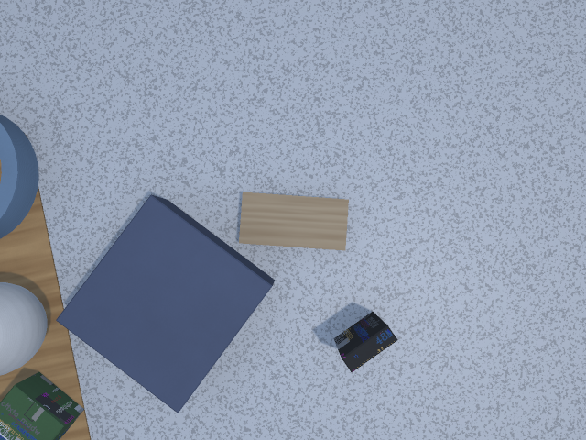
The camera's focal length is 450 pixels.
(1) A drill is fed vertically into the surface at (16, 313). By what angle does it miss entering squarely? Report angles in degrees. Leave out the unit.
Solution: 61
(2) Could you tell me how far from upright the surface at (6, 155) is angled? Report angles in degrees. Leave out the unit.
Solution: 90
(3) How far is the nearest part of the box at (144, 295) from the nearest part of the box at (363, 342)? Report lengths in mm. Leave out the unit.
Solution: 56
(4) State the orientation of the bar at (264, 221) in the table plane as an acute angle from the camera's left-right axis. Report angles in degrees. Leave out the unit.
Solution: 4
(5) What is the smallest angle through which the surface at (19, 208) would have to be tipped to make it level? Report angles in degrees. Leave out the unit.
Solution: 90
